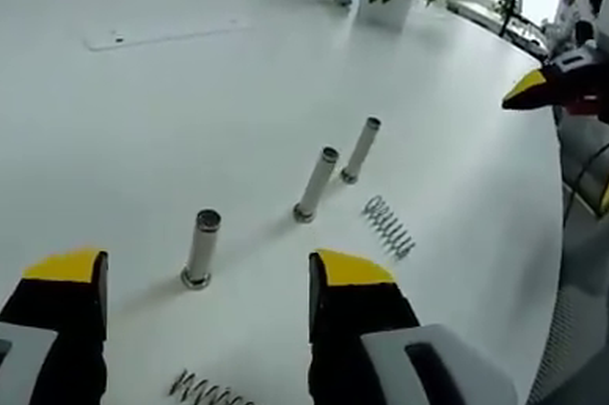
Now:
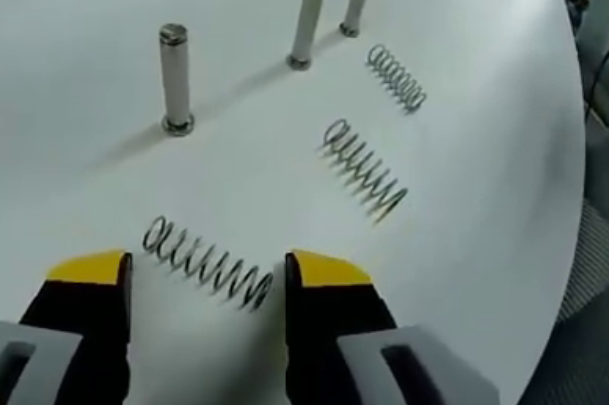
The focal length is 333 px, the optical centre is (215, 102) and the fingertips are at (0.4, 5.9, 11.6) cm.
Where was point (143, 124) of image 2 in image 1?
[162, 273]
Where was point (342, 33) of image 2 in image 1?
[343, 180]
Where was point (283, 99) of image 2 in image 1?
[289, 254]
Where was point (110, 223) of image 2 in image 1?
[137, 369]
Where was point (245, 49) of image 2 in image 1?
[254, 198]
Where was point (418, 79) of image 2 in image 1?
[408, 228]
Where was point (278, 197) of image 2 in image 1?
[284, 348]
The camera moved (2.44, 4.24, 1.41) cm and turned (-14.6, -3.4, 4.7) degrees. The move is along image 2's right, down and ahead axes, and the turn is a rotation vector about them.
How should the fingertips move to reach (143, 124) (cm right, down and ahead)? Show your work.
In image 1: (162, 273)
Lens distortion: too large to triangulate
Estimated depth ≈ 17.4 cm
Right of the camera = (x - centre x) * depth / focal length = (143 - 215) * 17.4 / 333 = -3.8 cm
Down from the camera = (y - centre y) * depth / focal length = (124 - 102) * 17.4 / 333 = 1.1 cm
From the fingertips = (right, down, depth) - fingertips = (-3.8, 1.1, 17.4) - (0.4, 5.9, 11.6) = (-4.2, -4.8, 5.8) cm
Between the fingers? no
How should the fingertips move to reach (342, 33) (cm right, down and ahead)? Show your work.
In image 1: (343, 180)
Lens distortion: too large to triangulate
Estimated depth ≈ 24.2 cm
Right of the camera ≈ 10.0 cm
Down from the camera ≈ -5.3 cm
From the fingertips = (right, down, depth) - fingertips = (10.0, -5.3, 24.2) - (0.4, 5.9, 11.6) = (9.6, -11.2, 12.6) cm
Between the fingers? no
